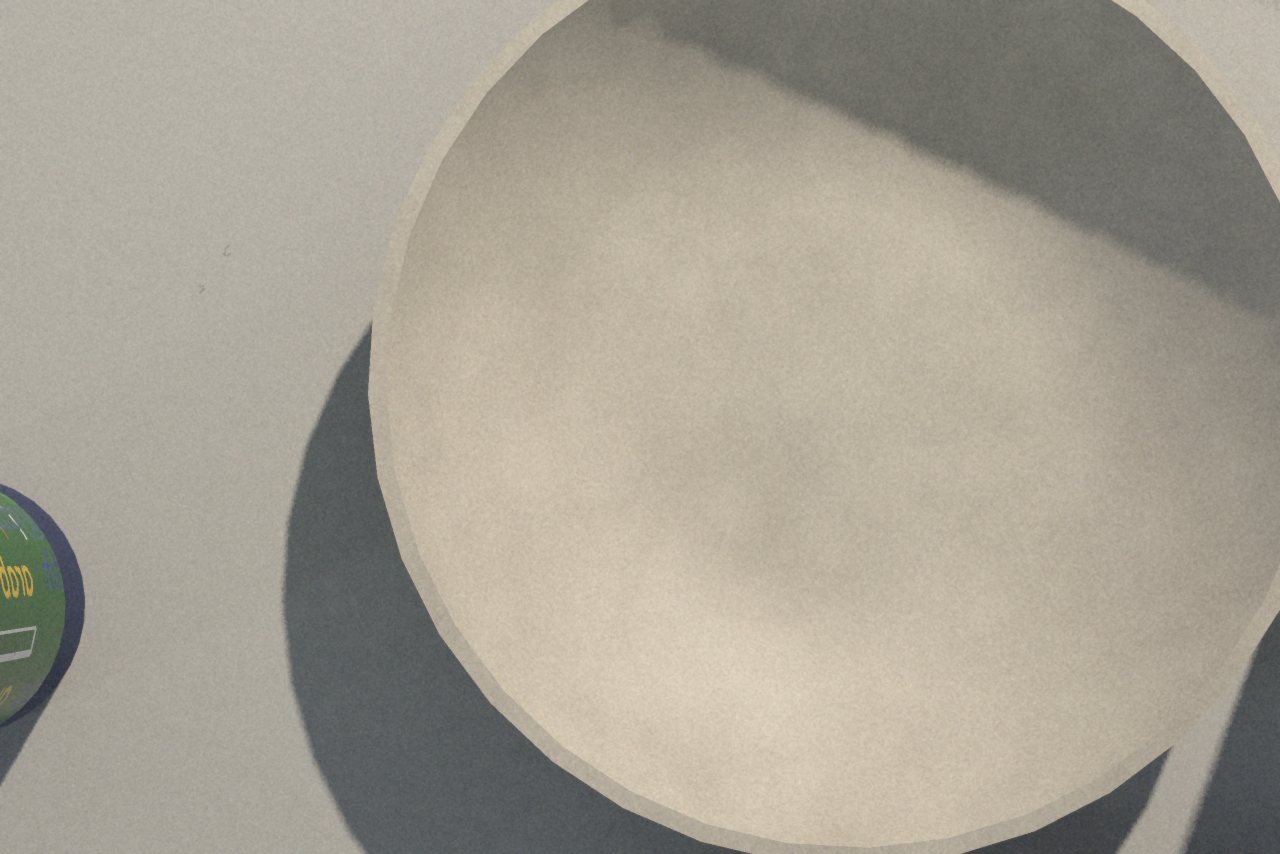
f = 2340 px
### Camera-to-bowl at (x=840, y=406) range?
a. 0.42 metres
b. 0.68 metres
a

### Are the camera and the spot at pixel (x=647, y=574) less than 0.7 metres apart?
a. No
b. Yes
b

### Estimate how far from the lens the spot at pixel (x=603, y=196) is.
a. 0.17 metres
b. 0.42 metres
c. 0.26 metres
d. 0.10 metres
b

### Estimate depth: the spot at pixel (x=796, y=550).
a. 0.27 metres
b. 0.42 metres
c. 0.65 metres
b

